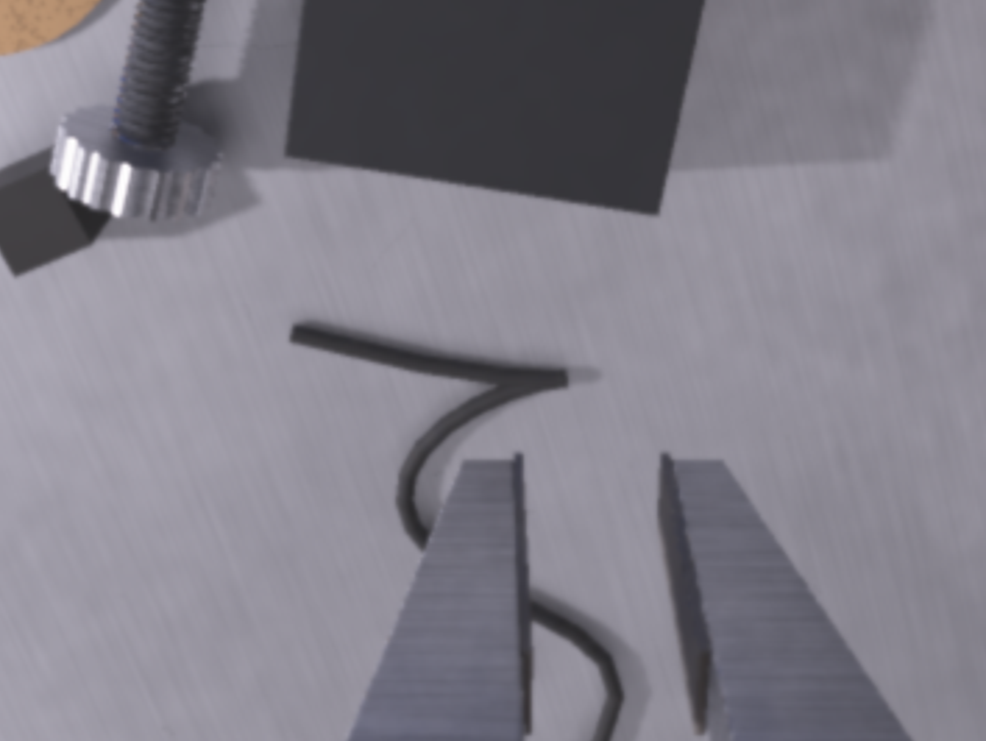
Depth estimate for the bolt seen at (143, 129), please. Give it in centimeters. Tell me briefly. The distance from the camera to the bolt seen at (143, 129) is 45.2 centimetres.
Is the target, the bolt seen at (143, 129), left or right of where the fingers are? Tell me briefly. Measured against the claw, the bolt seen at (143, 129) lies left.
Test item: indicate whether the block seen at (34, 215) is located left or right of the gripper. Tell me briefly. To center on the block seen at (34, 215), the arm must translate left.
